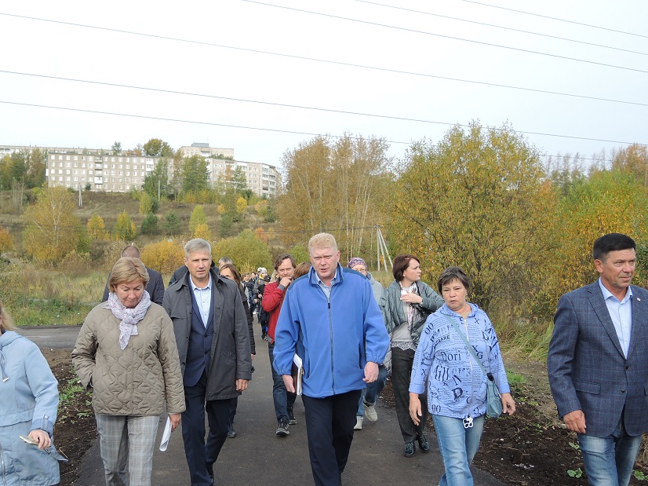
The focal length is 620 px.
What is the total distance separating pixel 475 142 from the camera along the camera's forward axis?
15189 mm

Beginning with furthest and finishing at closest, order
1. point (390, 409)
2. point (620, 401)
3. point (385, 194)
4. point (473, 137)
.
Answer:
point (385, 194)
point (473, 137)
point (390, 409)
point (620, 401)

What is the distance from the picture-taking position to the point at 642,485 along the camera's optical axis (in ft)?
18.2

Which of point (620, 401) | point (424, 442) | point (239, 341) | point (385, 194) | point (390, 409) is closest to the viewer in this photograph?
point (620, 401)

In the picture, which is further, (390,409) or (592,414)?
(390,409)

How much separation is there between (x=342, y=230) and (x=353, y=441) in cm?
4701

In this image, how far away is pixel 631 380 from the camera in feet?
13.0

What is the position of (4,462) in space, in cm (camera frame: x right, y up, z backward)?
(-181, -124, -335)

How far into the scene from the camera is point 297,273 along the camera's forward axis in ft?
27.5

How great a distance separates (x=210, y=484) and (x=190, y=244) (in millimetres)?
1979

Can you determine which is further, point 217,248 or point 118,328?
point 217,248

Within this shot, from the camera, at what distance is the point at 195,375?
504cm

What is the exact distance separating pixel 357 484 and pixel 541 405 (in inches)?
167

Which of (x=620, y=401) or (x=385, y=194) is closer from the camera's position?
(x=620, y=401)

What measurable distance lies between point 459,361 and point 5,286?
23.9 metres

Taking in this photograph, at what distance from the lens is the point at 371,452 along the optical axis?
688 centimetres

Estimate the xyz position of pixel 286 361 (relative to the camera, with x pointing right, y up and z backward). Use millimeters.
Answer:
(-308, -973, -5062)

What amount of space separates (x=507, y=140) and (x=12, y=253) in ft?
190

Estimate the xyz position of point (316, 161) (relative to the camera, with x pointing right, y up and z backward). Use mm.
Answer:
(-711, 7050, -54723)

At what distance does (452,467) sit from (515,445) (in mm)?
2805

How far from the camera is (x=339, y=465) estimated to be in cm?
520

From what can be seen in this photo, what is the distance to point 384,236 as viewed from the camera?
5087 centimetres

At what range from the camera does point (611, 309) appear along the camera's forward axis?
4098mm
